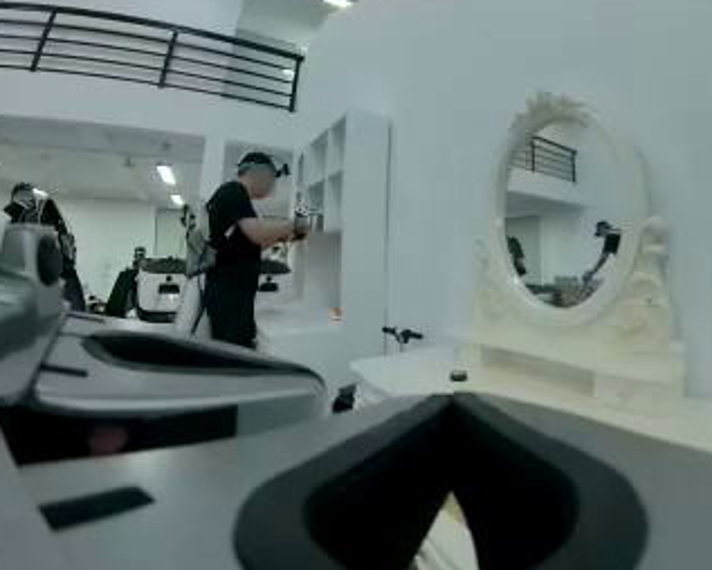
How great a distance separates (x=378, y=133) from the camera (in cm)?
172.7

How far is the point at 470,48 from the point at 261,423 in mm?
1503

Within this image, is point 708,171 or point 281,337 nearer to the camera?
point 708,171

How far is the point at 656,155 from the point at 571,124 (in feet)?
0.94

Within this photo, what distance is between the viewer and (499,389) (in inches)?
32.39

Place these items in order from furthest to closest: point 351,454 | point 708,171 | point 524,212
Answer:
point 524,212, point 708,171, point 351,454

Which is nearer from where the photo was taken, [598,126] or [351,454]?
[351,454]

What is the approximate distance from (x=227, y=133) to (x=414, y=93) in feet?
8.91

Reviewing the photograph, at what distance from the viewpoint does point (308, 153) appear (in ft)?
7.50

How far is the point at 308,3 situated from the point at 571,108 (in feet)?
16.05

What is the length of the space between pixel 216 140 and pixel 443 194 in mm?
3102

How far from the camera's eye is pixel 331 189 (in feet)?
6.17

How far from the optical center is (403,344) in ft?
5.16

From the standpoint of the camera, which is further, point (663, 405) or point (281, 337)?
point (281, 337)

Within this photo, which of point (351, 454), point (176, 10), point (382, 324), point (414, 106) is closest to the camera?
point (351, 454)

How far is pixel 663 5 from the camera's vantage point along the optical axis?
0.44 meters

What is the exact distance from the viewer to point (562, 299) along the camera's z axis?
85.9 centimetres

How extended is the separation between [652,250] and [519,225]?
1.516ft

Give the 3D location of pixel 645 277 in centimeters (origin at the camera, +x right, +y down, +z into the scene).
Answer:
(65.3, 0.8, 59.3)

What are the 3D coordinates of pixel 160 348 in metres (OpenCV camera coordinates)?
(-0.088, 0.030, 0.153)

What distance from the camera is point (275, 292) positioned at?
3079 millimetres

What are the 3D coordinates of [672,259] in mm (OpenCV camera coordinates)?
(711, -30, 553)

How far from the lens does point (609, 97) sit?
634 mm
